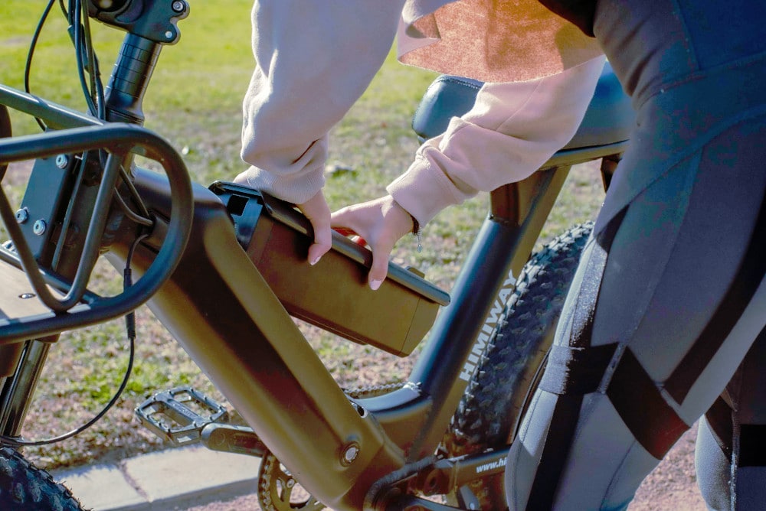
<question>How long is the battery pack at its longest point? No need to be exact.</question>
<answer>about 1 foot</answer>
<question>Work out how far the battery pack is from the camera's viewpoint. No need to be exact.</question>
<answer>about 6 feet</answer>
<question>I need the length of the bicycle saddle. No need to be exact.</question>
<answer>about 1 foot</answer>
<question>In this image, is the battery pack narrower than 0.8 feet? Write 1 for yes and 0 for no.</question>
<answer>1</answer>
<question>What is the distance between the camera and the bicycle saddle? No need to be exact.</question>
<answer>about 6 feet</answer>
